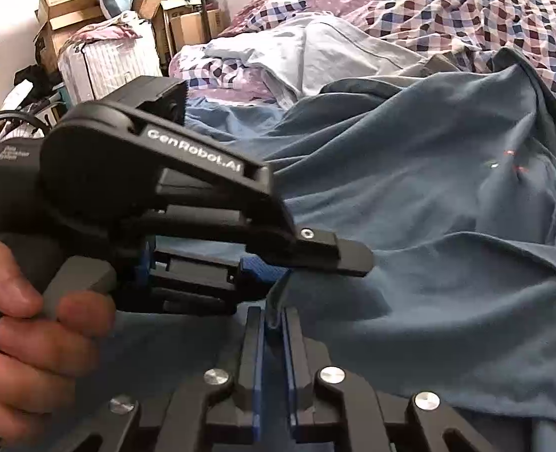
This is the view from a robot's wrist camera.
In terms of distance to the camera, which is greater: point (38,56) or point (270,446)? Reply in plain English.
Probably point (38,56).
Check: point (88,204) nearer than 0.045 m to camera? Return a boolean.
False
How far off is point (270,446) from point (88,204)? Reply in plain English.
It comes to 0.124 m.
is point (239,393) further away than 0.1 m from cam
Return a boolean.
False
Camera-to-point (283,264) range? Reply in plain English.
Roughly 0.134 m.
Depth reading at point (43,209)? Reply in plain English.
Estimated at 0.084 m.
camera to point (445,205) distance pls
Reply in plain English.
That's 0.217 m.
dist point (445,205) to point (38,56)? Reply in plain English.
Roughly 2.114 m.
